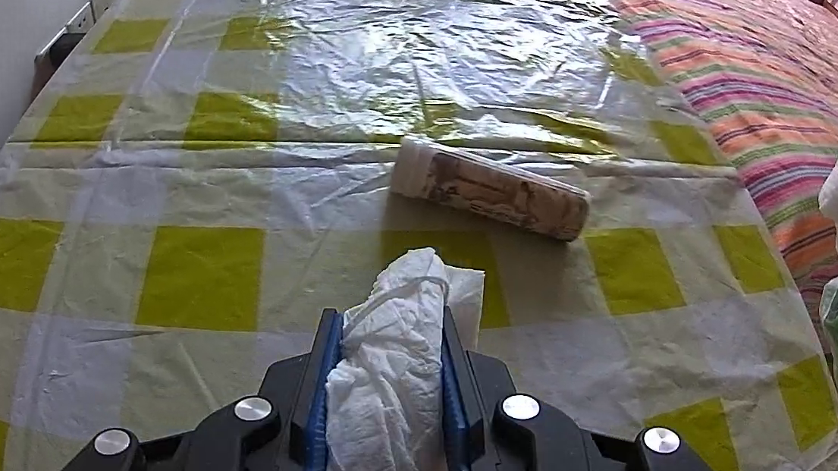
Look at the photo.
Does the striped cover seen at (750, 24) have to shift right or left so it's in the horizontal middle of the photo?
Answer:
Left.
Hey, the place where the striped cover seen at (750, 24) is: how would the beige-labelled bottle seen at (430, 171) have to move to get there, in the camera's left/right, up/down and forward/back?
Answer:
63.8 cm right; 30.6 cm up; 37.4 cm forward.
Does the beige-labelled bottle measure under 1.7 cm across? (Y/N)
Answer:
N.
